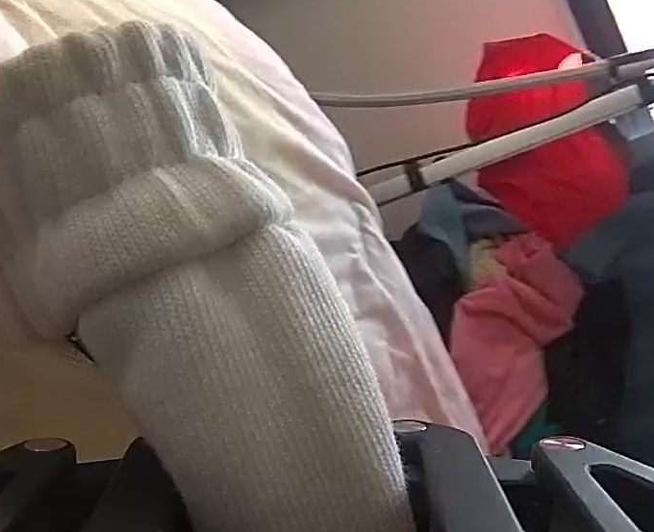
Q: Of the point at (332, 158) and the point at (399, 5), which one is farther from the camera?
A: The point at (399, 5)
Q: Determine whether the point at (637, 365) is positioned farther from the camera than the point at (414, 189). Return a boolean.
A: True
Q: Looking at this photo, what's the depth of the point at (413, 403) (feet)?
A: 1.9 ft
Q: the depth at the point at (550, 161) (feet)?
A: 4.3 ft
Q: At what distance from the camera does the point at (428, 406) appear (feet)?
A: 2.0 ft
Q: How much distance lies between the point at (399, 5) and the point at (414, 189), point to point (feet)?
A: 2.1 ft
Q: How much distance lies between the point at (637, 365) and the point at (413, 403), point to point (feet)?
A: 4.5 ft
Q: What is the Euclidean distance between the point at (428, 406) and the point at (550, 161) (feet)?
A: 2.7 ft
